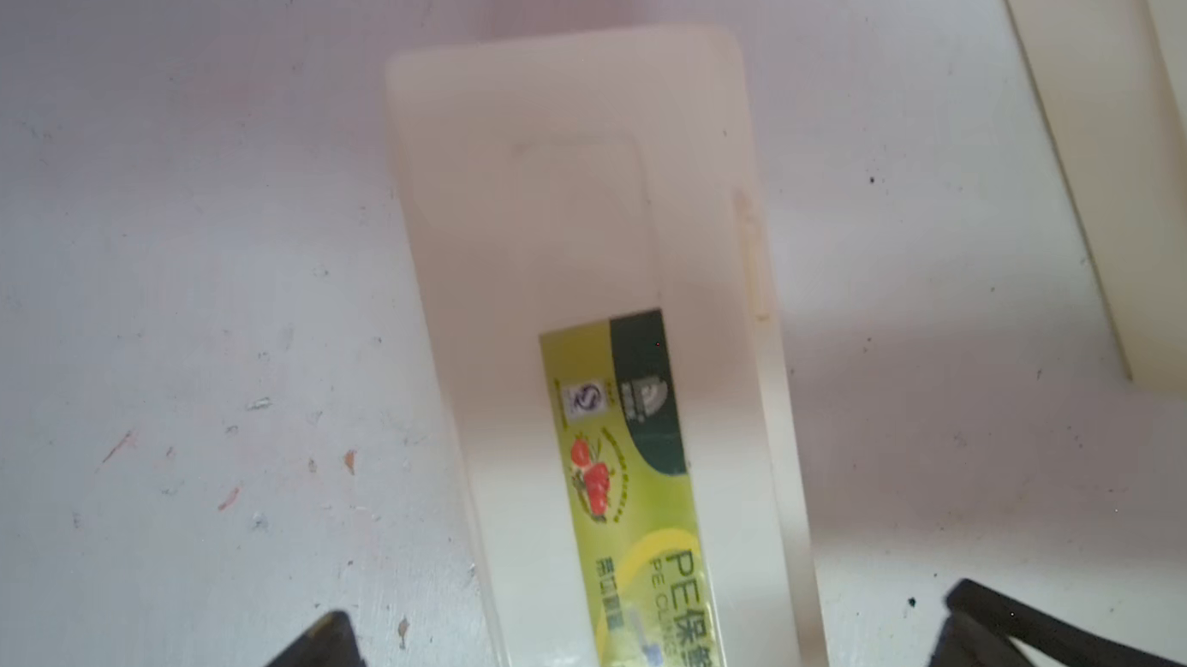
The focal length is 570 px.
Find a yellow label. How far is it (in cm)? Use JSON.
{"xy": [629, 495], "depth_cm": 14.2}
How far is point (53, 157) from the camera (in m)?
0.178
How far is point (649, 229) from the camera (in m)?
0.142
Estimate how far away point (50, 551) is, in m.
0.184
